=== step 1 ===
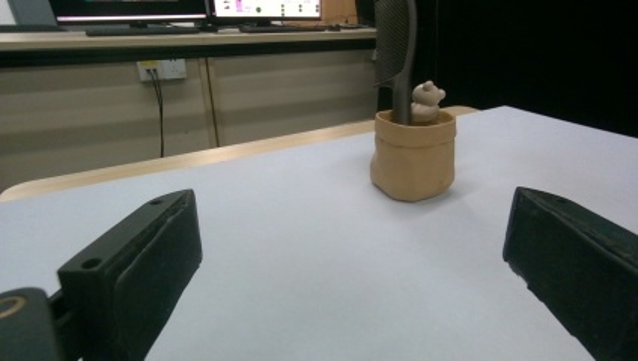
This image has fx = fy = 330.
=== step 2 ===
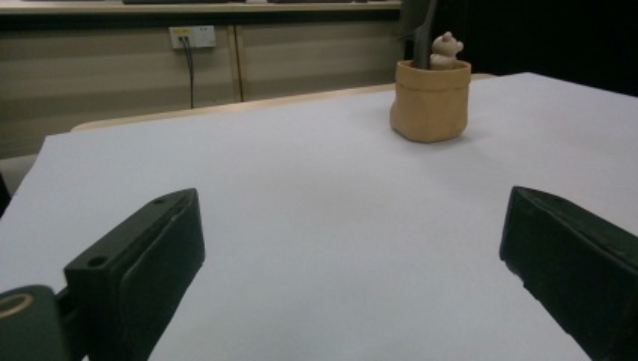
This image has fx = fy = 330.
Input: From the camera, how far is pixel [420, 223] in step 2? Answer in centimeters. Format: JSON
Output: {"answer_cm": 24.0}
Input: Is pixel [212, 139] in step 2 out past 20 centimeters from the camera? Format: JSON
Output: {"answer": true}
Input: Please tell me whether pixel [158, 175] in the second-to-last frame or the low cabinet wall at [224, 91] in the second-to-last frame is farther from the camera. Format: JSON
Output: {"answer": "low cabinet wall at [224, 91] in the second-to-last frame"}
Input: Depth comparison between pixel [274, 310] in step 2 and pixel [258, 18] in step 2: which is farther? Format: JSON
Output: {"answer": "pixel [258, 18] in step 2"}
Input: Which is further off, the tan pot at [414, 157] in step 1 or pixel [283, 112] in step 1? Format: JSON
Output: {"answer": "pixel [283, 112] in step 1"}
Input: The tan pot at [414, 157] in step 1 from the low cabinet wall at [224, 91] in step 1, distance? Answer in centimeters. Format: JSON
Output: {"answer_cm": 128.4}
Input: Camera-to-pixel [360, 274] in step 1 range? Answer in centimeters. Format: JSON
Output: {"answer_cm": 23.4}
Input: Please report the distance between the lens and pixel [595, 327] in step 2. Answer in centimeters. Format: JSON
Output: {"answer_cm": 6.6}
